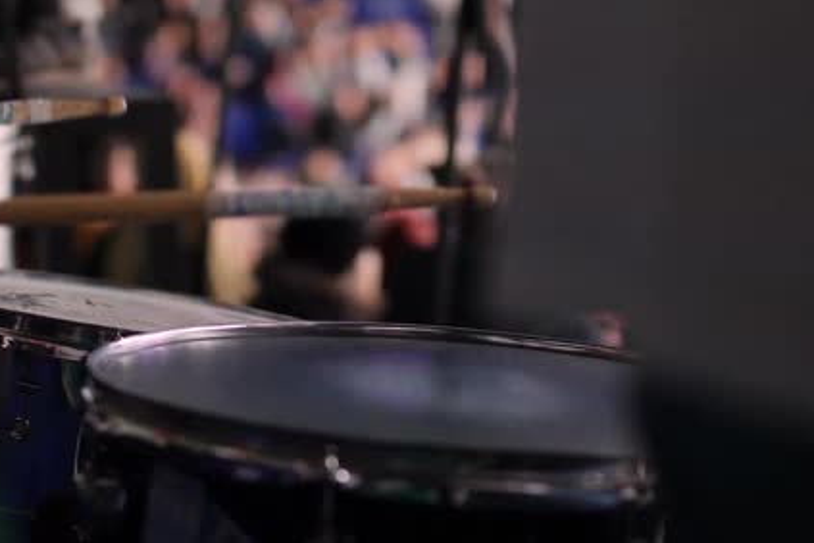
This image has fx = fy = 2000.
**Question:** The drum rim located at [360, 453] — how long is it?
**Answer:** 306 millimeters.

**Question:** Work out how far the drum head located at [370, 393] is from the camera's viewpoint.
**Answer:** I'd say 1197 millimeters.

